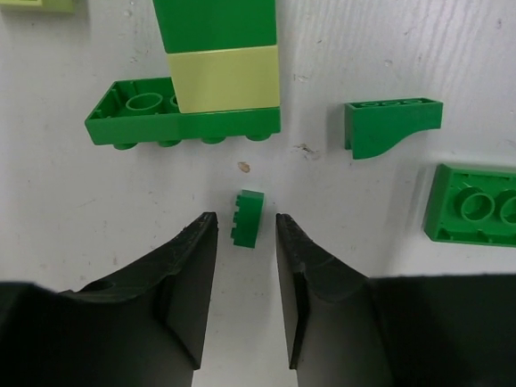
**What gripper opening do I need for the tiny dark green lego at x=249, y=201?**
0.011 meters.

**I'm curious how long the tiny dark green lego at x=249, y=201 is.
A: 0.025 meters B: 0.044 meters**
A

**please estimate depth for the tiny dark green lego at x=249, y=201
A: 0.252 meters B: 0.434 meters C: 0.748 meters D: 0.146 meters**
D

